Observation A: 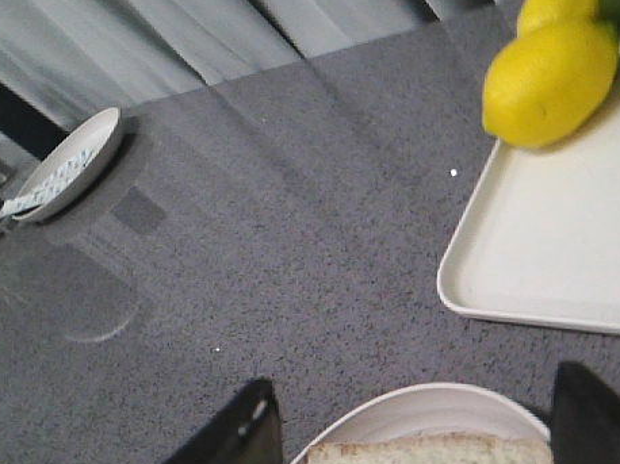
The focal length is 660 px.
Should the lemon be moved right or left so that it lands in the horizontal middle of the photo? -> left
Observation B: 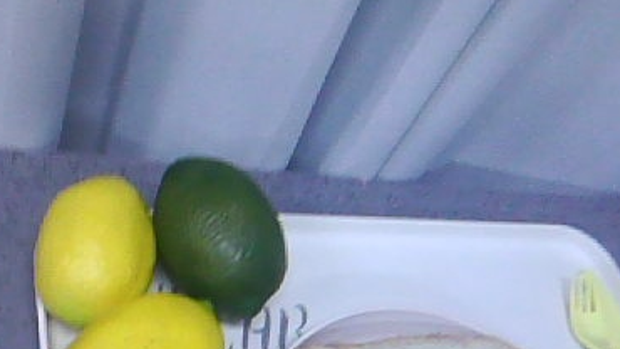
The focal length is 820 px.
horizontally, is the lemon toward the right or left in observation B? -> left
